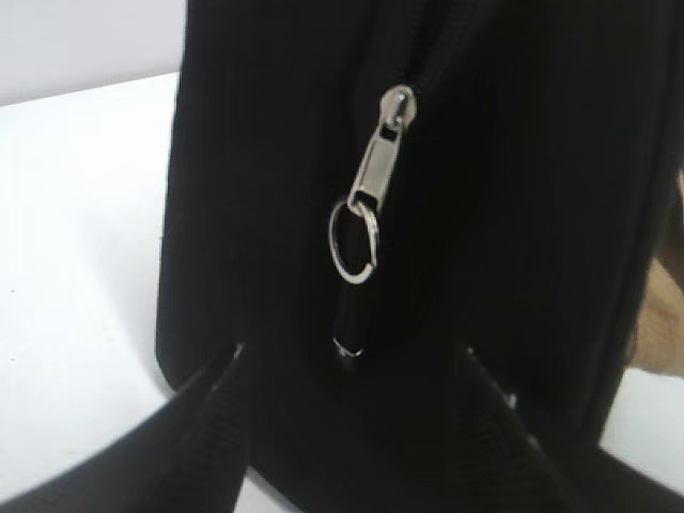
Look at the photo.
(1) i need the depth for the point at <73, 39>
Report lengths in centimeters. Leave out the unit.
Solution: 37.8
(2) For my depth test, please say which of the point at <113, 34> and the point at <560, 442> is the farther object.
Solution: point at <113, 34>
(3) How far into the scene is the point at <70, 128>, counting from the camera in centimeters? Leave out the unit.
Solution: 33.1
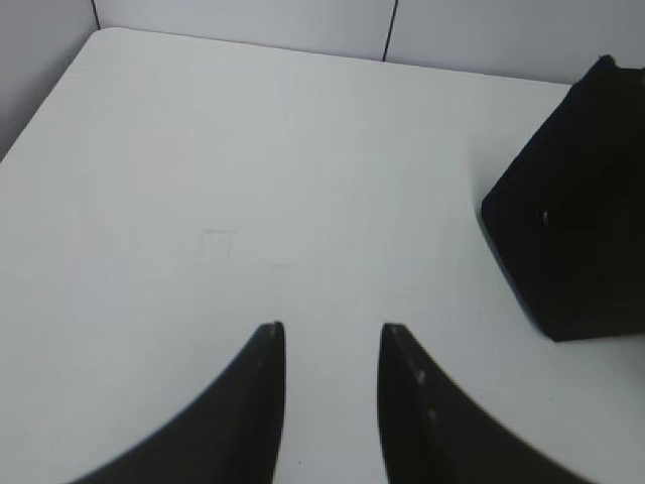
(4) i need the depth for the bag located at <579, 216>
Report lengths in centimeters. Leave out the unit.
Solution: 35.2
(5) For my depth test, please say which of the point at <311, 352> and the point at <292, 106> is the farther object.
Solution: point at <292, 106>
(6) How far into the scene is the point at <459, 67>, counting from the camera in centimeters? Leave out the unit.
Solution: 64.5
